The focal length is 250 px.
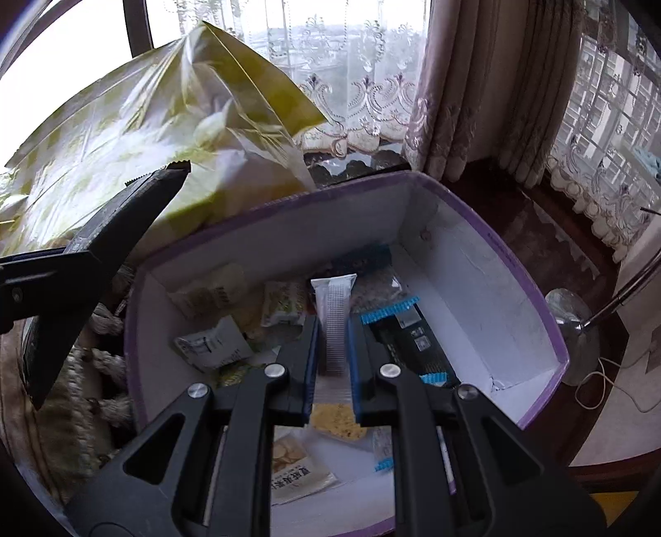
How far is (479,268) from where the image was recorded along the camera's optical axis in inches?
8.46

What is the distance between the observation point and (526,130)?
881 mm

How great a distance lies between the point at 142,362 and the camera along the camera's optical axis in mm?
146

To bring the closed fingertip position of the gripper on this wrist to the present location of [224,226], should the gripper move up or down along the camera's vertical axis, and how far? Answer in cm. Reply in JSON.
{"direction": "up", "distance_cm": 6.4}

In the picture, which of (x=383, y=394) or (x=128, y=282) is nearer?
(x=383, y=394)

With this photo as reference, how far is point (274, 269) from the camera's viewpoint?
0.268 m

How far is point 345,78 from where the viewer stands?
0.766 meters

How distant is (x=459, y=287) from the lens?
0.248 m

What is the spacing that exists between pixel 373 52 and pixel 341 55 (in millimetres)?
112

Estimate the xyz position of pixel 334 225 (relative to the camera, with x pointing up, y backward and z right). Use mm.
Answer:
(32, -257, 0)

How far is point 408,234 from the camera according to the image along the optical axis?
0.303 meters

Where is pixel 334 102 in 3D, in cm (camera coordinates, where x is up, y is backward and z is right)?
(58.4, -83.4, -0.2)

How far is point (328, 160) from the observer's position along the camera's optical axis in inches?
41.65

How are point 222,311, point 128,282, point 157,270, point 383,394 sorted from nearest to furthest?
point 383,394 → point 128,282 → point 157,270 → point 222,311

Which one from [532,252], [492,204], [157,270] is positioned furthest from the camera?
[492,204]

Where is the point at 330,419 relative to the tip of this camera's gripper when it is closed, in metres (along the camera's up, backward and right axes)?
(-0.105, -0.060, -0.004)

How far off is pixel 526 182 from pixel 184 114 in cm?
149.5

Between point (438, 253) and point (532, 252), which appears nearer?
point (438, 253)

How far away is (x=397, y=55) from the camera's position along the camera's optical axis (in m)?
0.717

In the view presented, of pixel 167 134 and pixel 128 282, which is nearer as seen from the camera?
pixel 128 282

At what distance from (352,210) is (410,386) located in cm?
20.1

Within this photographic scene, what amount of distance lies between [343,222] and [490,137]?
125.9 centimetres

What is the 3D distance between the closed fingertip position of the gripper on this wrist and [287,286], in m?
0.144

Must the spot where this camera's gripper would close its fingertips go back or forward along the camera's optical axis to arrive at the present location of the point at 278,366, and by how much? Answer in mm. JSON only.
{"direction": "back", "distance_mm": 51}

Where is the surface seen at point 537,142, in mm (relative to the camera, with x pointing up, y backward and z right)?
(567, -858, 1002)

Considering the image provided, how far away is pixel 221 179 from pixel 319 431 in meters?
0.238

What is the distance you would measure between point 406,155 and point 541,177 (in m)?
0.824
